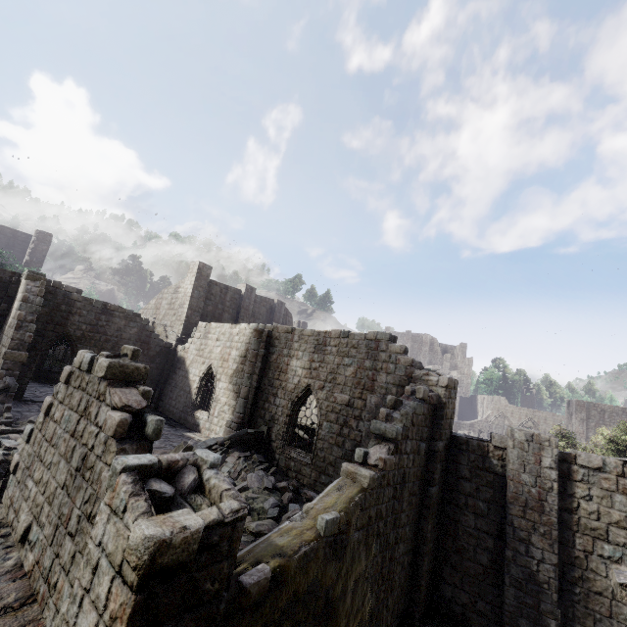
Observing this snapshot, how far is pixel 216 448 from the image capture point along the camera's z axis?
44.7 feet

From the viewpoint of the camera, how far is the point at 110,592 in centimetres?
341

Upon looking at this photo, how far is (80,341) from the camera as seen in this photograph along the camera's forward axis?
63.7ft

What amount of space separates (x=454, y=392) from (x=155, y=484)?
1052cm

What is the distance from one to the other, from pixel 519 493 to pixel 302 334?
10.6 m

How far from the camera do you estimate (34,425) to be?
7742 mm

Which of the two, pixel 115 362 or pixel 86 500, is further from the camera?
pixel 115 362

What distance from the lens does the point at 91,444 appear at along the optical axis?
5.56 m

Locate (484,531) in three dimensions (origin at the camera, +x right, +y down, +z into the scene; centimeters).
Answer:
(569, 726, 1044)

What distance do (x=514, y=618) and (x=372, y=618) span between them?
4829mm

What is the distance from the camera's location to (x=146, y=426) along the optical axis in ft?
18.0

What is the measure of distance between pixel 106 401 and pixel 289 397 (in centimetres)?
1052

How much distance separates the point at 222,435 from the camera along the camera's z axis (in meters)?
16.7

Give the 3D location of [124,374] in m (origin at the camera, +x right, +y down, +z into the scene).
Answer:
(-3.67, 1.19, 6.10)

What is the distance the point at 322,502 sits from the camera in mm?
7109

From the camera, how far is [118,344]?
2100 centimetres

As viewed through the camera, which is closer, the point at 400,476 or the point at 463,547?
the point at 400,476

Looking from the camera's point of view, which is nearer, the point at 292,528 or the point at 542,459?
the point at 292,528

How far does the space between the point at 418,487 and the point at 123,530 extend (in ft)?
30.1

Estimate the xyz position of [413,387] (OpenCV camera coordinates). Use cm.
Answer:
(351, 258, 1095)

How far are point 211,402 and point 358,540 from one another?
46.0 ft

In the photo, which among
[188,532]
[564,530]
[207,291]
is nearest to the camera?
[188,532]

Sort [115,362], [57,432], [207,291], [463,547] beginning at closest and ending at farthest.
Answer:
1. [115,362]
2. [57,432]
3. [463,547]
4. [207,291]
